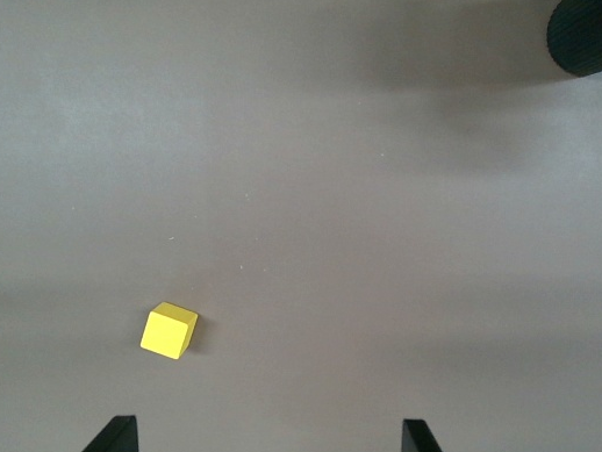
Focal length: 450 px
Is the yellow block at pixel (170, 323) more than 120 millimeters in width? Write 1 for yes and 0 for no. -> 0
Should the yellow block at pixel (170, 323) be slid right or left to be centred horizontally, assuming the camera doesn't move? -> Right.
